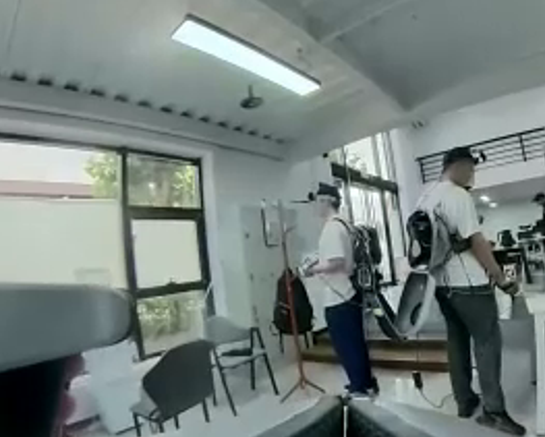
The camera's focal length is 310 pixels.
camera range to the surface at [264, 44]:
238.4 cm
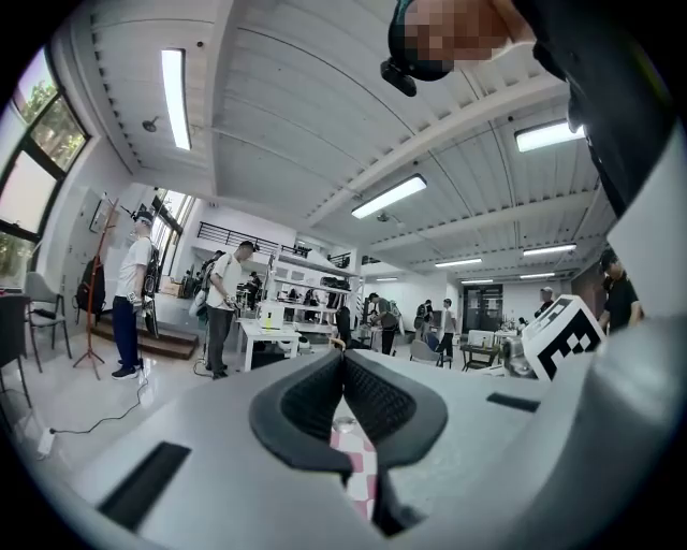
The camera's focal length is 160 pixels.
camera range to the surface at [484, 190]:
177.1 cm
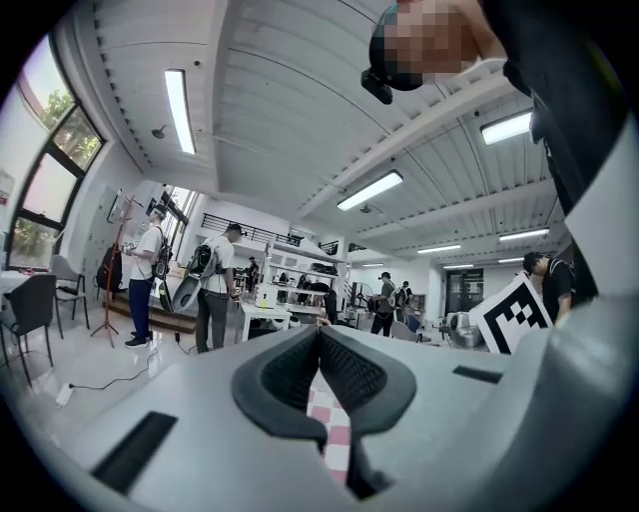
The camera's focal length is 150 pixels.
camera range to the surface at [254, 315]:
156.2 cm
